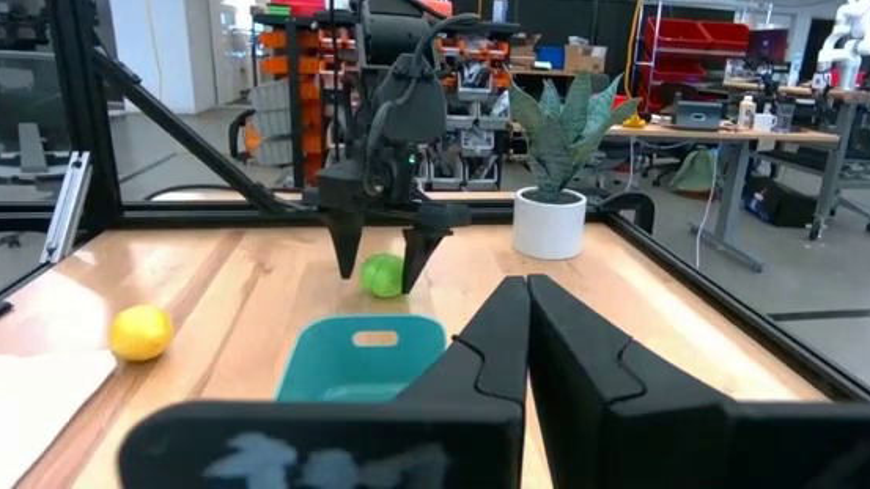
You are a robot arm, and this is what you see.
1. How much space is there between your fingertips and the lemon located at (142, 330)?
A: 40 centimetres
B: 24 centimetres
A
